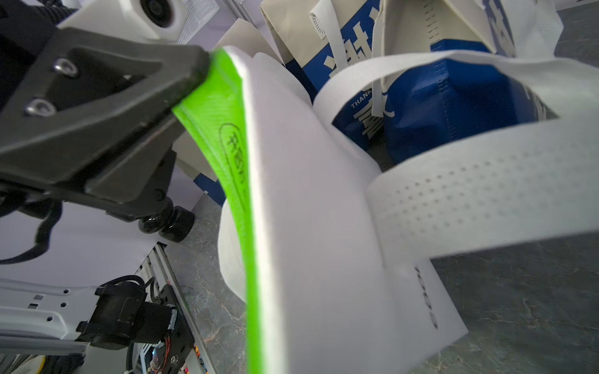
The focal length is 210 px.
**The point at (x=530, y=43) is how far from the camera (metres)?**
About 0.154 metres from the camera.

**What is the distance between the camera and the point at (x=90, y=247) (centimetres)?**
I'd estimate 58.9 centimetres.

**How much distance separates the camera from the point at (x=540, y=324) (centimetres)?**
Approximately 18.1 centimetres.

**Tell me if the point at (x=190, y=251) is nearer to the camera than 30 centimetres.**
No.

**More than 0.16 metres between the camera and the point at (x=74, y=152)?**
No.

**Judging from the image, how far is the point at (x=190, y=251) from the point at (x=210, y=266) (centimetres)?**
Close to 11.6 centimetres.

